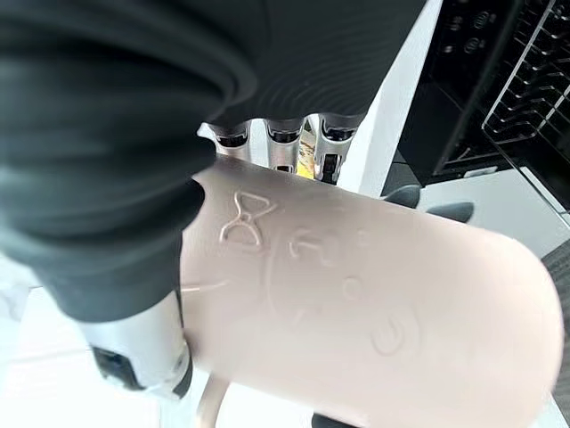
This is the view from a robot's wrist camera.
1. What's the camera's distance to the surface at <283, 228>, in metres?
about 0.107 m
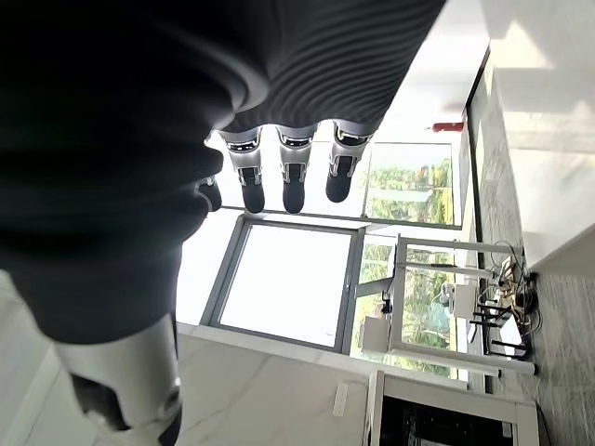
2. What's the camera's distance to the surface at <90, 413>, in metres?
about 0.080 m
